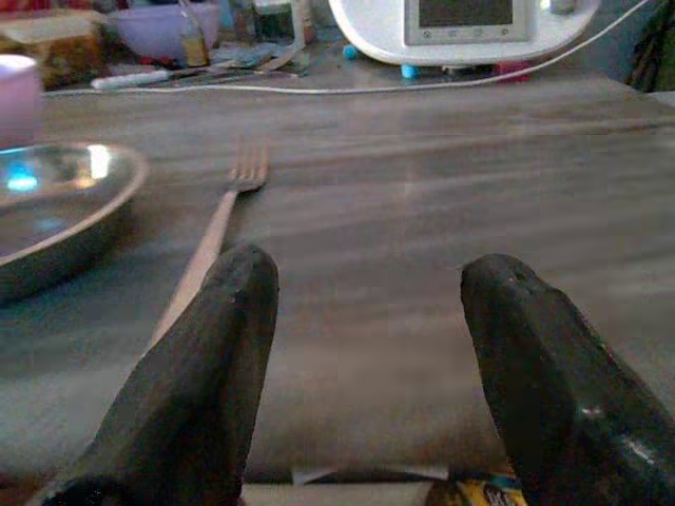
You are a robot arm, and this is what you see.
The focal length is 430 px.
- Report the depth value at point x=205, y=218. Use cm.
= 22
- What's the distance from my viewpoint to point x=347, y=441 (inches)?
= 5
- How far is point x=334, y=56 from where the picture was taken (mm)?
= 504
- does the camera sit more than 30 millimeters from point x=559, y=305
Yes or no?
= Yes.
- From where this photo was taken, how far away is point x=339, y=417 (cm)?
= 12
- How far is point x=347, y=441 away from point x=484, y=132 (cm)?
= 26
